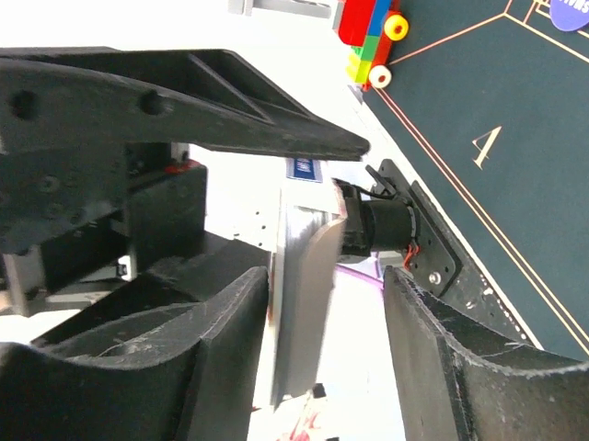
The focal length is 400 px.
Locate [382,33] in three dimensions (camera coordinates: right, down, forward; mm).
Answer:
(111, -236, 497)

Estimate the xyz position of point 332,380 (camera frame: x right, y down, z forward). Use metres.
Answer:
(0.073, 0.305, 0.751)

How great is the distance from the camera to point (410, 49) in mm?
484

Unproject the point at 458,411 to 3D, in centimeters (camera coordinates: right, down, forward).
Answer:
(2.7, 3.2, 6.3)

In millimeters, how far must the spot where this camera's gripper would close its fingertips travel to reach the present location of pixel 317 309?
32

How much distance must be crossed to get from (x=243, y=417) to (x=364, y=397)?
1.882ft

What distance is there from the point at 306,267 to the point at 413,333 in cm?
3.3

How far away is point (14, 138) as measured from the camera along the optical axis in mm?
108

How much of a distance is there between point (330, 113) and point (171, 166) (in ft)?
1.820

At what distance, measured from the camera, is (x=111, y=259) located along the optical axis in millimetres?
182

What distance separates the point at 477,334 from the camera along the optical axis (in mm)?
80

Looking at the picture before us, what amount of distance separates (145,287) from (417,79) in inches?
16.31

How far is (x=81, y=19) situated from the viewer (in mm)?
532

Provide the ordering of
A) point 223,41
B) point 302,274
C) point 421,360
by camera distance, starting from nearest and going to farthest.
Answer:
point 421,360 < point 302,274 < point 223,41

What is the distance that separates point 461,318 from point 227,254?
133 millimetres

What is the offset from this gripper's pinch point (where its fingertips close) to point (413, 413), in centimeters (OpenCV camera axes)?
(2.0, 2.1, -5.0)

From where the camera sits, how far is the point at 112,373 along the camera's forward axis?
0.046 metres

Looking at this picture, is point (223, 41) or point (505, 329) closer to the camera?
point (505, 329)

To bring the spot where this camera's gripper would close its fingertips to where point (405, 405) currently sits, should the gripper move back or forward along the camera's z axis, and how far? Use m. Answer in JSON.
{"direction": "back", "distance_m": 0.042}

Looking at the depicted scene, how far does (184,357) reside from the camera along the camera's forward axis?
6.9cm

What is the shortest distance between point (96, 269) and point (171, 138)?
79 millimetres

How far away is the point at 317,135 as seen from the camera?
0.486 feet

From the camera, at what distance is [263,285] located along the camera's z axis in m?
0.138

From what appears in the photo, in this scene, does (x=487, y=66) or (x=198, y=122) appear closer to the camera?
(x=198, y=122)

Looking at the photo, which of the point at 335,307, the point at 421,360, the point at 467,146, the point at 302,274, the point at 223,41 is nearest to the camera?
the point at 421,360

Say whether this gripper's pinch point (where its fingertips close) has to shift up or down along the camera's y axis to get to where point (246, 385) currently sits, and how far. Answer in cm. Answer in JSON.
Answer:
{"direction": "down", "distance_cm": 1.9}

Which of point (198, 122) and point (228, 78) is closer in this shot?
point (198, 122)
